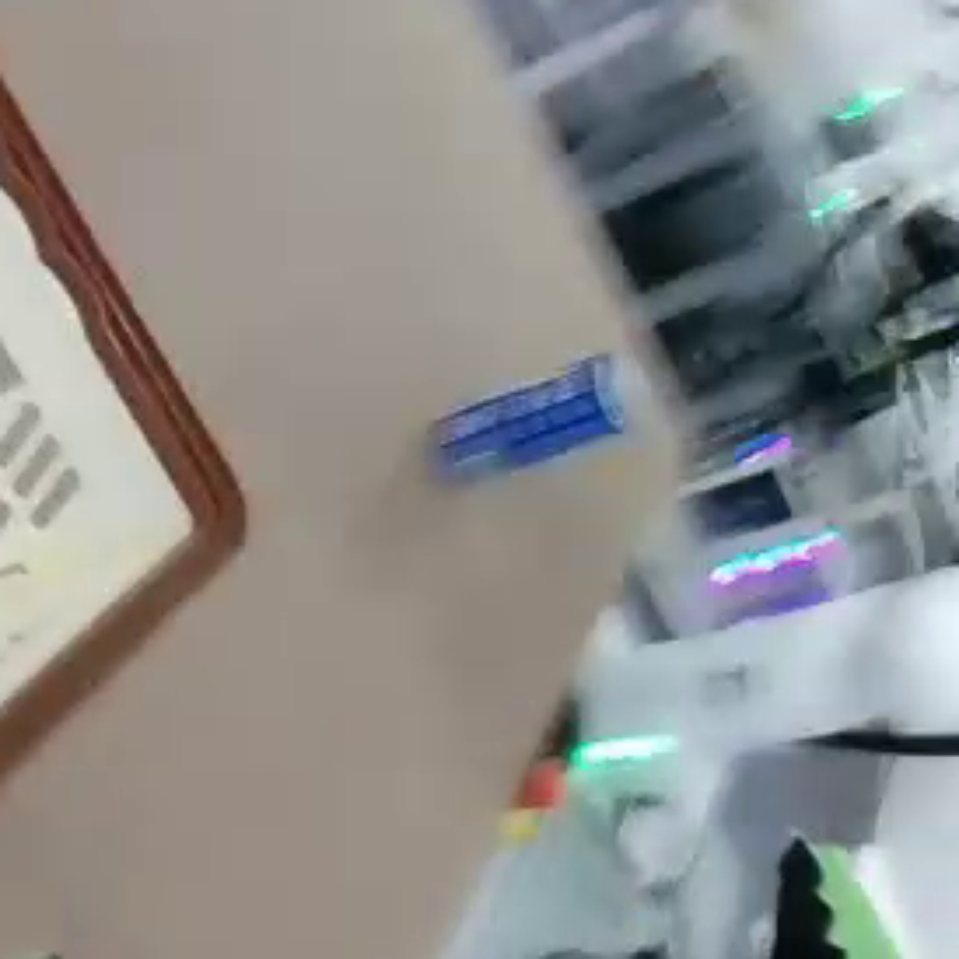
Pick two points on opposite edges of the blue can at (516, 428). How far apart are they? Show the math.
Physical span ≈ 12.4 cm
Endpoints: (440, 457), (617, 391)
Span in pixels = √((617 − 440)² + (457 − 391)²) = 189 px
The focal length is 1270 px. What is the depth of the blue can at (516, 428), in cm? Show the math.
Depth = focal length × physical span ÷ span in pixels = 1270 × 12.4 ÷ 189 = 83.3 cm
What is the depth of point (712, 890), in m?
1.283
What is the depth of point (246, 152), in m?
0.747
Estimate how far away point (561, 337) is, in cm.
100.8
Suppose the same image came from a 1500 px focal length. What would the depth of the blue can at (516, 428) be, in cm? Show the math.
Depth = focal length × physical span ÷ span in pixels = 1500 × 12.4 ÷ 189 = 98.4 cm
